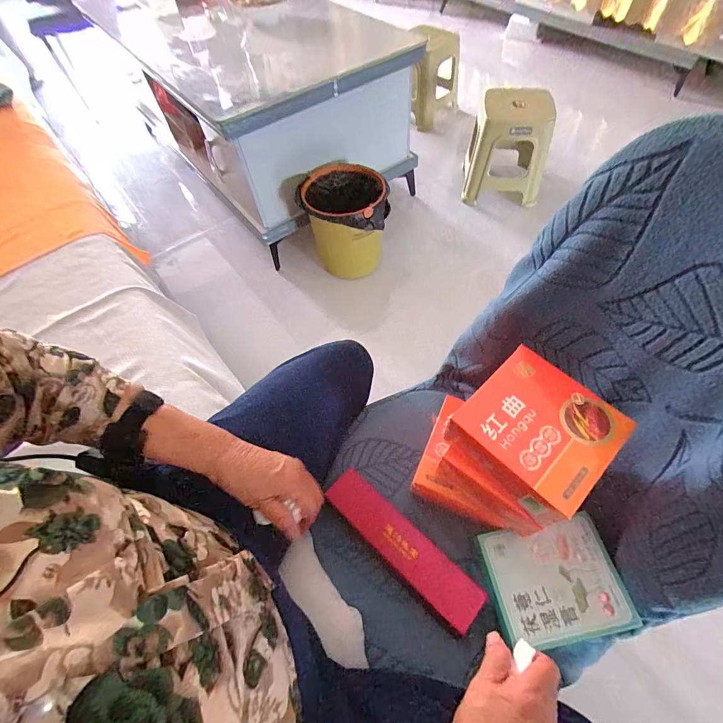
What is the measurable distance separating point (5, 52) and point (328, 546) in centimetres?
280.9

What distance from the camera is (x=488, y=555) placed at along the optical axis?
42.7cm

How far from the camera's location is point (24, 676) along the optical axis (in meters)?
0.145

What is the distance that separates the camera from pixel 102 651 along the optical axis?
17.6cm

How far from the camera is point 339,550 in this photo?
0.478m

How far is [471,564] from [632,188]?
17.09 inches

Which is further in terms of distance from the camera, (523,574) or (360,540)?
(360,540)

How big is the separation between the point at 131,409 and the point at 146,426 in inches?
0.87

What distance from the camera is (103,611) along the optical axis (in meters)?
0.181

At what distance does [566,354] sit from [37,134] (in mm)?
1736

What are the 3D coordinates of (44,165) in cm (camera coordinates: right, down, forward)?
(-99.7, -62.0, 119.8)

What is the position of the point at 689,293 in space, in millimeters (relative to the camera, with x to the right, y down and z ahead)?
(271, -56, 296)

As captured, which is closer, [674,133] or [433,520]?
[674,133]

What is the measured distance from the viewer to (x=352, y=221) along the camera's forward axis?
3.631 feet

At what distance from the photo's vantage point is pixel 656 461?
14.36 inches

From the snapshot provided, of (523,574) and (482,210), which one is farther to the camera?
(482,210)

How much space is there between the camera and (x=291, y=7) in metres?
1.129

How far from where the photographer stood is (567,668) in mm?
407

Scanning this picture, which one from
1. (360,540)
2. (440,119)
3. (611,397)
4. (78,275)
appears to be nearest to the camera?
(611,397)

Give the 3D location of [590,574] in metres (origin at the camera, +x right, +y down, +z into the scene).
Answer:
(0.254, 0.236, 0.400)

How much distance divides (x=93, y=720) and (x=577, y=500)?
0.339 metres

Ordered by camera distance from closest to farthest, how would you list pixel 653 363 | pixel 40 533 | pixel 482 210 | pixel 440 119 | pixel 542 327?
pixel 40 533, pixel 653 363, pixel 542 327, pixel 482 210, pixel 440 119

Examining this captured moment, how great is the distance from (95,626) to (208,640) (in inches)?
3.01
